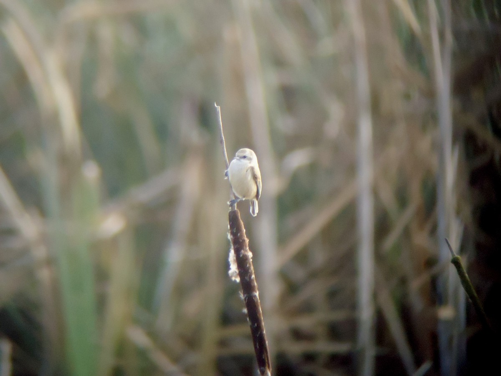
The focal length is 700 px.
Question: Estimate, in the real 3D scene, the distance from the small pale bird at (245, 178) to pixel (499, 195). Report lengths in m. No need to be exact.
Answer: 0.5 m

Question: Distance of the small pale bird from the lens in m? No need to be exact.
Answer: 1.0 m

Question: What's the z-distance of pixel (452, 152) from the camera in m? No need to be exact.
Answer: 1.4 m

